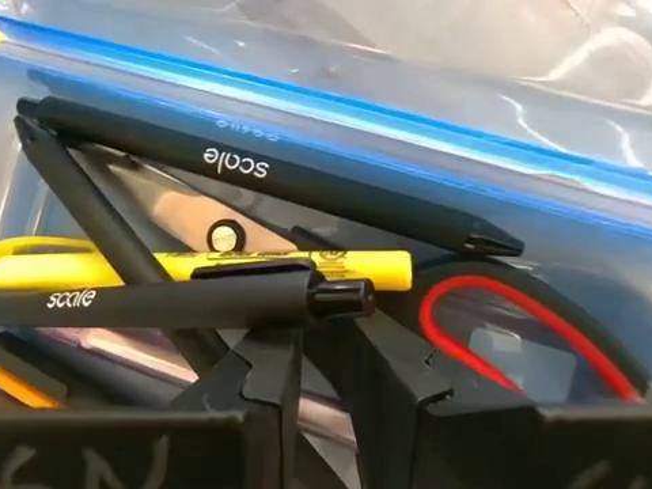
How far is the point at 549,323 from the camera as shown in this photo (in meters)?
0.112

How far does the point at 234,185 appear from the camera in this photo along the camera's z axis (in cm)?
11.8

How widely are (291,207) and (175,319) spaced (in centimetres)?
4.6

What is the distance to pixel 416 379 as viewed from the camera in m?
0.067

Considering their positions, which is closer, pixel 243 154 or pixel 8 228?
pixel 243 154

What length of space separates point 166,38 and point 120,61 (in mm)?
17

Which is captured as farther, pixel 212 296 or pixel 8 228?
pixel 8 228

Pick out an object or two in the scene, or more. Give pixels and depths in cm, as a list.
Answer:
- yellow marker (194,266): 10.9 cm
- orange pencil (10,381): 12.2 cm
- red-handled scissors (519,326): 11.6 cm

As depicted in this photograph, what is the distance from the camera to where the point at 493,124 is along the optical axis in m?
0.118

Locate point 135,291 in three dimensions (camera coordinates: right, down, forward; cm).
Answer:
(-4.5, 1.1, 10.2)

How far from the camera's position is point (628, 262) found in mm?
116

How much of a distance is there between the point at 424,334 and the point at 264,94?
7.9 centimetres

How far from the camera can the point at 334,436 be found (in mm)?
114

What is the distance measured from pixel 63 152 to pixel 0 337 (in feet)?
0.196

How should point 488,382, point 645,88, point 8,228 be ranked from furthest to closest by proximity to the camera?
point 8,228 > point 645,88 > point 488,382

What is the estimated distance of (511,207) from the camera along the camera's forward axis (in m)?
0.118

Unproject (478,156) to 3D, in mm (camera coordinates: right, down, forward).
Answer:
(39, -23, 119)

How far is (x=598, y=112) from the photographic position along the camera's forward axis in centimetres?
11.4
